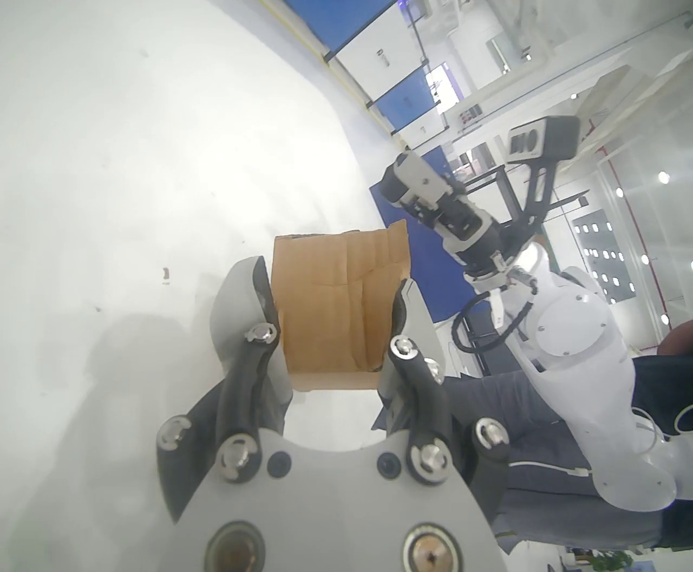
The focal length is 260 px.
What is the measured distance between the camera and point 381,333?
12.9cm

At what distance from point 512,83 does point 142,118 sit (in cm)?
613.2

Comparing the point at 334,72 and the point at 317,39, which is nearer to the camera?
the point at 317,39

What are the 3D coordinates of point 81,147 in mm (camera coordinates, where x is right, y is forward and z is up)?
(-156, 146, 84)

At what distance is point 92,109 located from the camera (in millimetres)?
158

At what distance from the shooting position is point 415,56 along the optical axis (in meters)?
3.45

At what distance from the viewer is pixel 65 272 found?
12.3 centimetres

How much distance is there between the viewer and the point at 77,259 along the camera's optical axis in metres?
0.13

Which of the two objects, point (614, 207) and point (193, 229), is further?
point (614, 207)

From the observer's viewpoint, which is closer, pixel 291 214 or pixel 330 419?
pixel 330 419

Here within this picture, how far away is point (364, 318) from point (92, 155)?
7.61 inches

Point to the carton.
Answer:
(335, 293)

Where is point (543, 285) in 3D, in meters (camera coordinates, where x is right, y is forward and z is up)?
(0.207, 0.253, 0.000)

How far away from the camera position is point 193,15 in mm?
288

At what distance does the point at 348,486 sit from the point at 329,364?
0.240 ft

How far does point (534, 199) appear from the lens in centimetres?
24.7

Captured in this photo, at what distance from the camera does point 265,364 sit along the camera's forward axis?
0.09 metres

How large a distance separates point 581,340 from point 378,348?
0.861 feet
